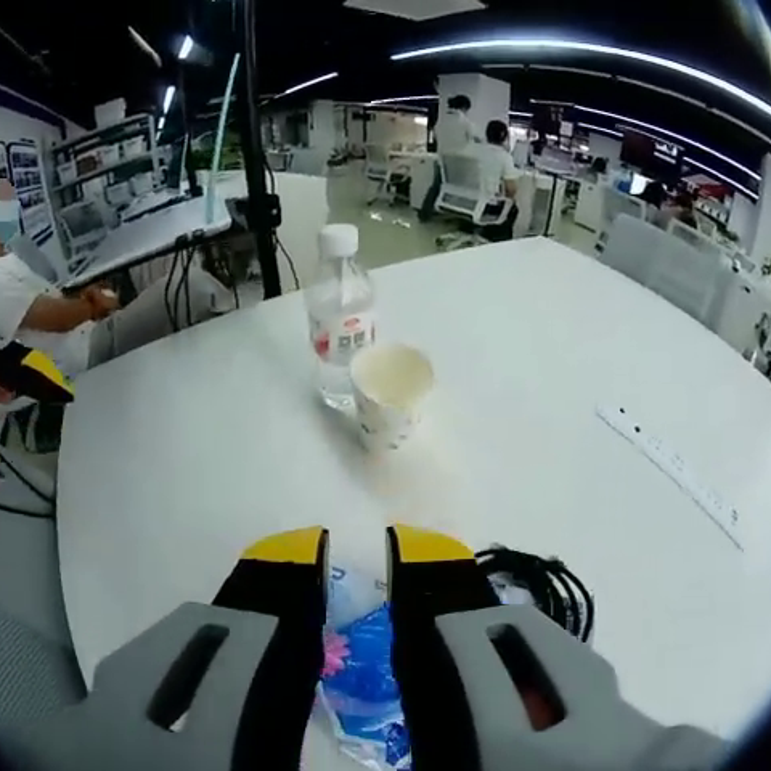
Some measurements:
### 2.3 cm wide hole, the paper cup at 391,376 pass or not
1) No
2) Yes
1)

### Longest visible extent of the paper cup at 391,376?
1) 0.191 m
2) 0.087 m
2)

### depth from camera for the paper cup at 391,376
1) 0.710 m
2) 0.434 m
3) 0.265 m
3)

